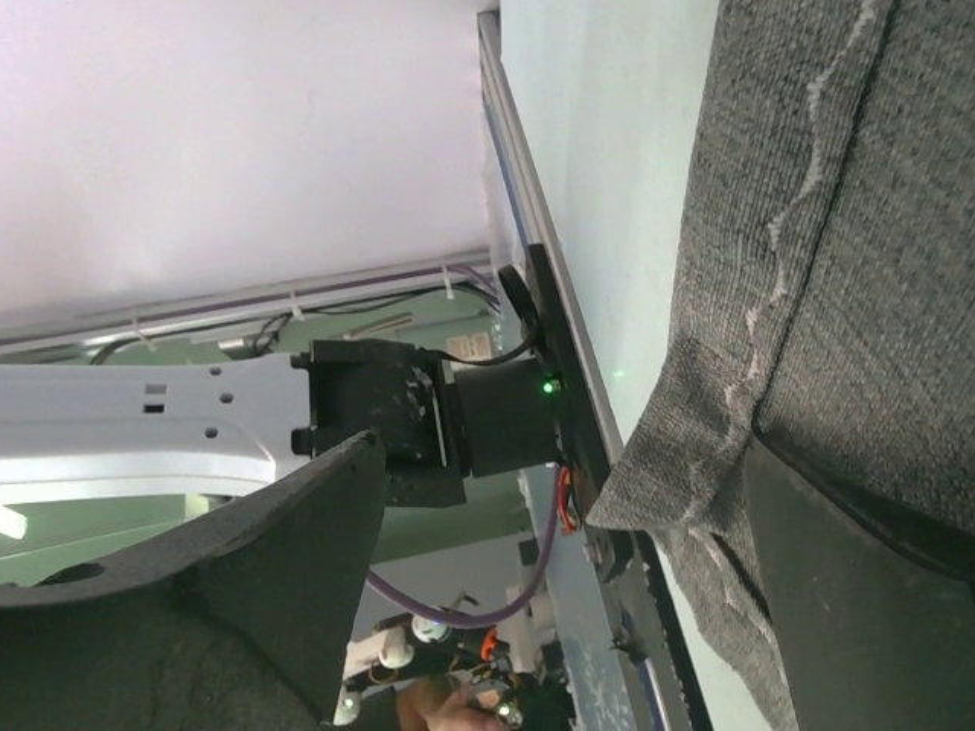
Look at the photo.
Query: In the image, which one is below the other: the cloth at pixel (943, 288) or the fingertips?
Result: The fingertips.
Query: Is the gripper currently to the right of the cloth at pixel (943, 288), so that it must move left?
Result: No.
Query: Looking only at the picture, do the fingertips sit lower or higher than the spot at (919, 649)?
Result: Higher.
